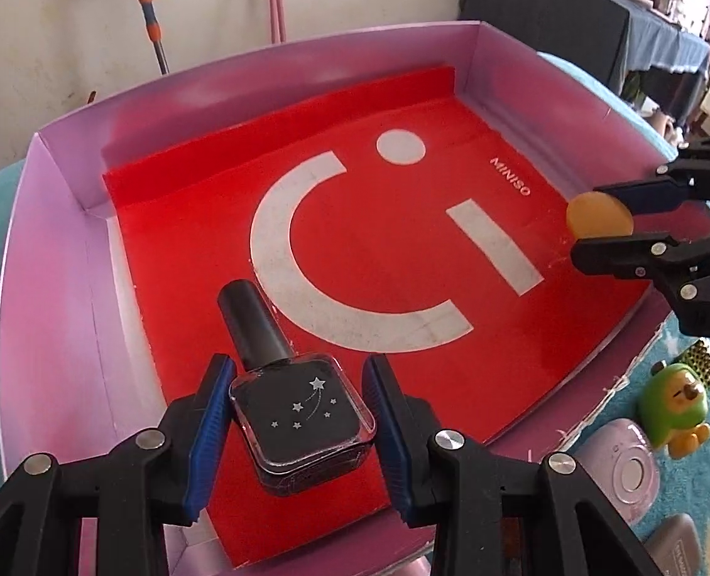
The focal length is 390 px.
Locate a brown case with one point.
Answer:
(675, 554)

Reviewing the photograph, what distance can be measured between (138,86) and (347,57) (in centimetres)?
12.5

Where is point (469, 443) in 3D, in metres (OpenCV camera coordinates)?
(0.026, 0.034, 0.078)

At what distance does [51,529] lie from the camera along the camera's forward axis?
0.043 m

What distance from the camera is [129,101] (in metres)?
0.161

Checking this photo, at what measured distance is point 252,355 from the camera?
110 mm

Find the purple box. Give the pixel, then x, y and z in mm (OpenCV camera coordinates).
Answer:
(49,255), at (-135, -13, 134)

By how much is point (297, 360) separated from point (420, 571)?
8.8cm

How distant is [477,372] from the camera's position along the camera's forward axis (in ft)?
0.530

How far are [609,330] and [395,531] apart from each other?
150 mm

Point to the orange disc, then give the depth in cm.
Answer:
(599, 214), 16.0 cm

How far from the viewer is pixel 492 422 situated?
0.490 ft

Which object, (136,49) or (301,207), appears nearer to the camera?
(301,207)

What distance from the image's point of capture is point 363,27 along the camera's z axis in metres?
1.107

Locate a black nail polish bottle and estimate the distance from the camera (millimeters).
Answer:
(294,406), 99 millimeters

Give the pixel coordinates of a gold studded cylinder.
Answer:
[703,359]

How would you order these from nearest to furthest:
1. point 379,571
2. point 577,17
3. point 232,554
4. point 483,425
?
point 379,571
point 232,554
point 483,425
point 577,17

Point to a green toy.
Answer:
[675,406]

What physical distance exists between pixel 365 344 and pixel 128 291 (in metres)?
0.118

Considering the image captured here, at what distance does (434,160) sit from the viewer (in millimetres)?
232

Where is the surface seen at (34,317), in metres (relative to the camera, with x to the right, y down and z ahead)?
(-0.116, 0.013, 0.107)

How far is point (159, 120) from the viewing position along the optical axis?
17.8 centimetres
